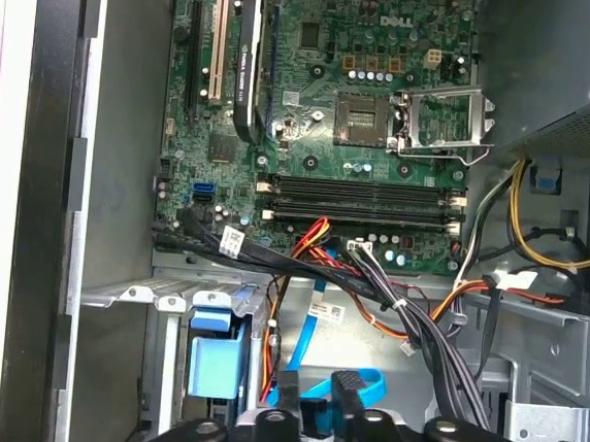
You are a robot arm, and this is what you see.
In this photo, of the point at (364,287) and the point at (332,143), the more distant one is the point at (332,143).
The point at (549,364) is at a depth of 20.7 centimeters.
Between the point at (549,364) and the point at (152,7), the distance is 33.6 centimeters.
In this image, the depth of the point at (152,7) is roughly 29.4 centimeters.
